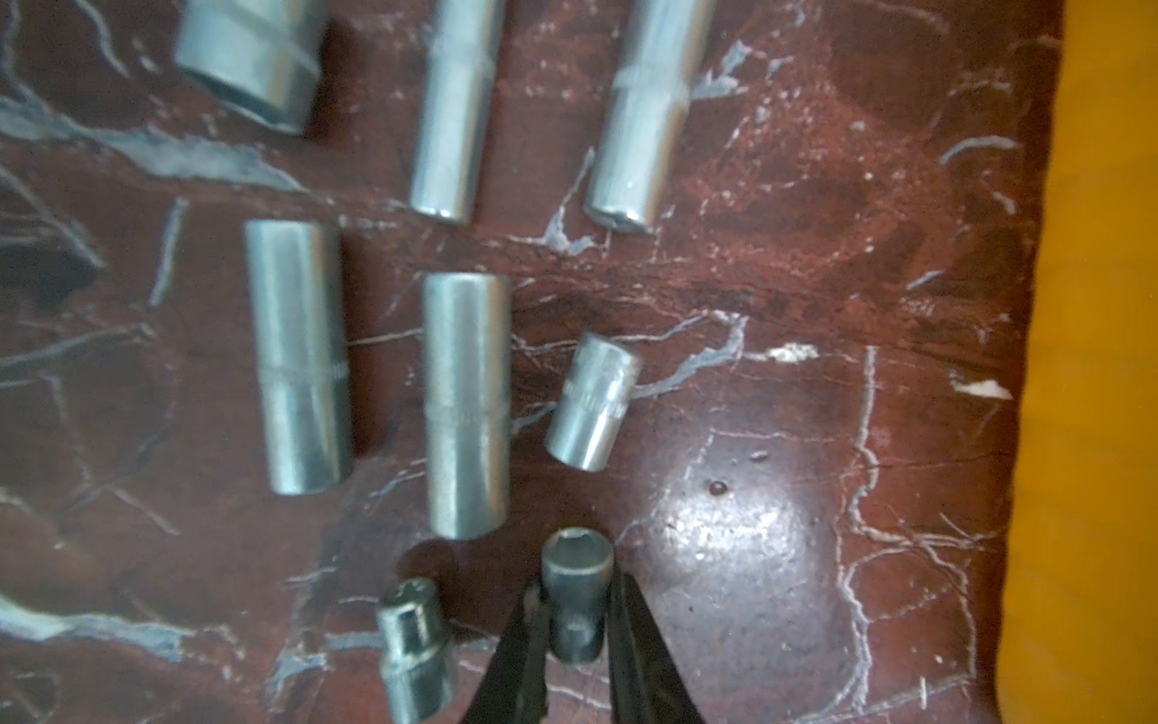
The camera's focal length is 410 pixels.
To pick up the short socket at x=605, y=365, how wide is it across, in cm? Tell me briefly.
The short socket at x=605, y=365 is roughly 1.3 centimetres across.
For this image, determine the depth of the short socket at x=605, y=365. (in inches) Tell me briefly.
In this image, the depth of the short socket at x=605, y=365 is roughly 3.1 inches.
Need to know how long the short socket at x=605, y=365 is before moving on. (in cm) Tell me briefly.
The overall length of the short socket at x=605, y=365 works out to 2.5 centimetres.
